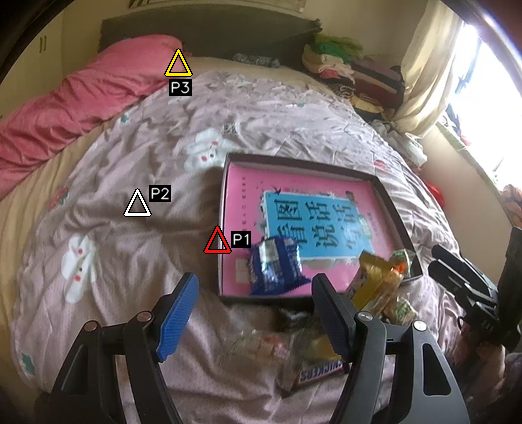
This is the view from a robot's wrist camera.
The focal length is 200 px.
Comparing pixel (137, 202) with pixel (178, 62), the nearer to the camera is pixel (137, 202).
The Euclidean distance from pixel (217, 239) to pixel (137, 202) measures 0.117 meters.
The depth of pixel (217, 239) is 0.238 meters.
